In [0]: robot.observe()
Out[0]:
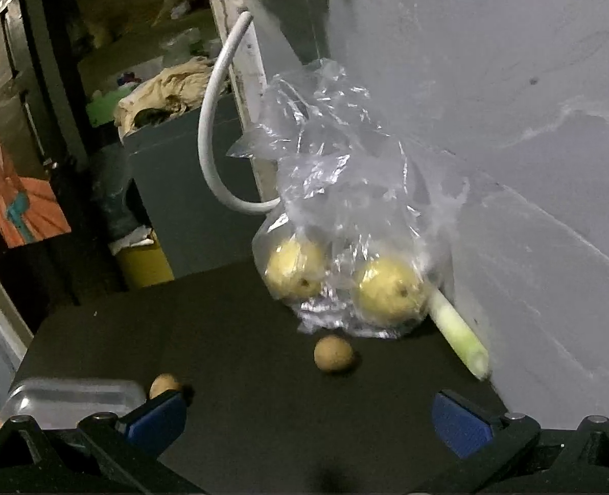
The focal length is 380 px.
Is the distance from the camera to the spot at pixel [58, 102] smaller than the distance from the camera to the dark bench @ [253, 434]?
no
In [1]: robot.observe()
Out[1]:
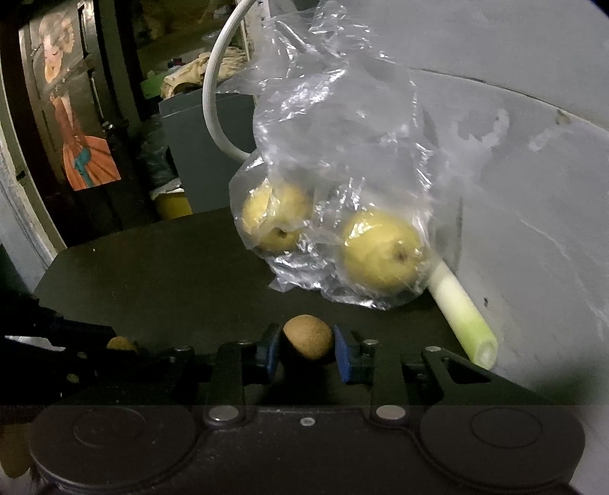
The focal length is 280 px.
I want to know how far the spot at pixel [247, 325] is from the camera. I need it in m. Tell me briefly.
Somewhere near 0.192 metres.
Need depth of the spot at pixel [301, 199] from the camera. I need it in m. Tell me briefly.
Close to 0.184 metres.
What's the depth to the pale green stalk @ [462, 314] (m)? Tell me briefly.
The camera is 0.151 metres from the pale green stalk @ [462, 314].
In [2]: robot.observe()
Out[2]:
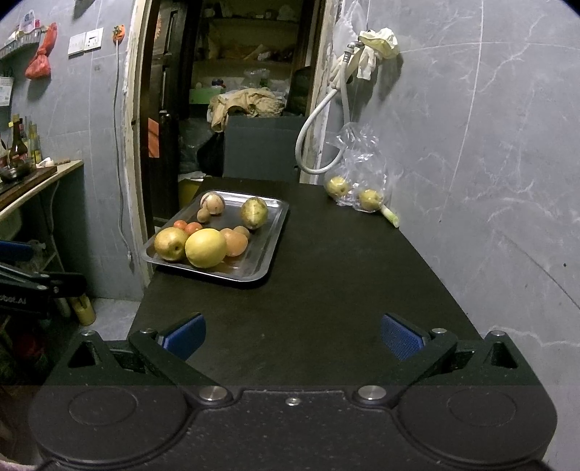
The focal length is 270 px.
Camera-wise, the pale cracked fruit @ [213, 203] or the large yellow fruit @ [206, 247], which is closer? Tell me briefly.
That would be the large yellow fruit.
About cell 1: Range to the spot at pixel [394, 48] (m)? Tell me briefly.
0.167 metres.
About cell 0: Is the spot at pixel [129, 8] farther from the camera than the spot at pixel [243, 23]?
yes
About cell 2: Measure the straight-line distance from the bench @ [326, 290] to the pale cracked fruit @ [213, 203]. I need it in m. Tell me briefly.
Roughly 0.288 metres in a straight line.
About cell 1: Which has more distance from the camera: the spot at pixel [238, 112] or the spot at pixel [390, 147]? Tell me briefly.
The more distant is the spot at pixel [238, 112].
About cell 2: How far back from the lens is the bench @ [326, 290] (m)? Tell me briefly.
Looks like 0.370 metres.
